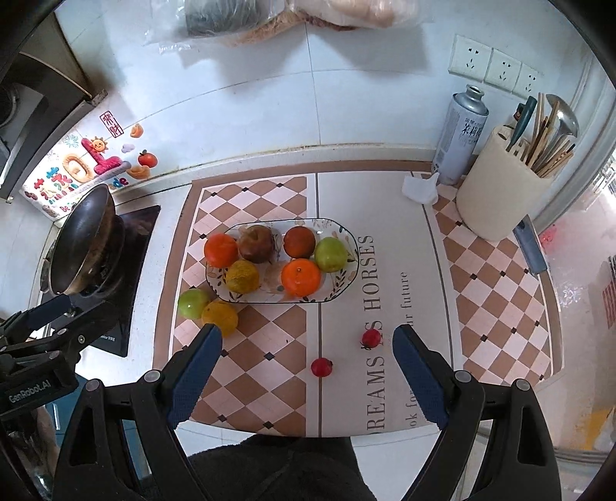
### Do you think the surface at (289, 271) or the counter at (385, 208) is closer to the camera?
the surface at (289, 271)

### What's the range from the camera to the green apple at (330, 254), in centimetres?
37.5 centimetres

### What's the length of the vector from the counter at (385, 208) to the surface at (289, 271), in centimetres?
24.6 centimetres

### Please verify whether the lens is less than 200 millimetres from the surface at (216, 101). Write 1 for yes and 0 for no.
0

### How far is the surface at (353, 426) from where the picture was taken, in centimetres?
30.7 centimetres

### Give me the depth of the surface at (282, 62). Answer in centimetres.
31.1 centimetres

